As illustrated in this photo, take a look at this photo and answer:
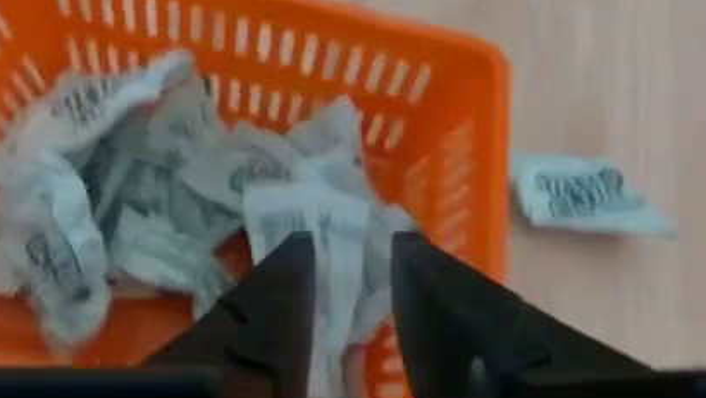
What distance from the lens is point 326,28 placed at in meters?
0.16

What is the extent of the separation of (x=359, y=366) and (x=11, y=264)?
0.10 m

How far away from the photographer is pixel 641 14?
27.0cm

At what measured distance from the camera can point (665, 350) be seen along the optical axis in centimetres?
19.8

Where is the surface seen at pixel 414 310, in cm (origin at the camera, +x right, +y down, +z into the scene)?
(0.9, 1.8, 9.2)

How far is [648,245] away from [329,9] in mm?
146

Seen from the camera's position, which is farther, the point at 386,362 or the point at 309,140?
the point at 309,140

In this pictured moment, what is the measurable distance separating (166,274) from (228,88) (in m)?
0.06

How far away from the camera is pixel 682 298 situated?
0.21m

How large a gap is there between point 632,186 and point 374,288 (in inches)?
4.51

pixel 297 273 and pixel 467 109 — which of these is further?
pixel 467 109

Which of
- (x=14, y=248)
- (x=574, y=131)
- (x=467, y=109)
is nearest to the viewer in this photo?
(x=14, y=248)

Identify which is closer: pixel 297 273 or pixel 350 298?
pixel 297 273

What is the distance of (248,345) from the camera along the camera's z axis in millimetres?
63

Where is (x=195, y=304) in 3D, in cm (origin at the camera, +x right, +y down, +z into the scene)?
(-4.4, 2.9, 15.4)

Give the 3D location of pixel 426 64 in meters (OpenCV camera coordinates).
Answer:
(0.021, -0.040, 0.165)

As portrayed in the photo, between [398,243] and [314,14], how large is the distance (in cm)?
8.1

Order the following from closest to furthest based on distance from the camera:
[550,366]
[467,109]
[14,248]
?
1. [550,366]
2. [14,248]
3. [467,109]

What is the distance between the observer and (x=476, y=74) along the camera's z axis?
16.2cm

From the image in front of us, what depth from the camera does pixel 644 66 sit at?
0.26 m

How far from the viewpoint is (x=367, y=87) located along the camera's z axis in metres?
0.17

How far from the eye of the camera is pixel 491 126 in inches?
5.85

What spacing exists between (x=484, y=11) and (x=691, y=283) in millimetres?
133
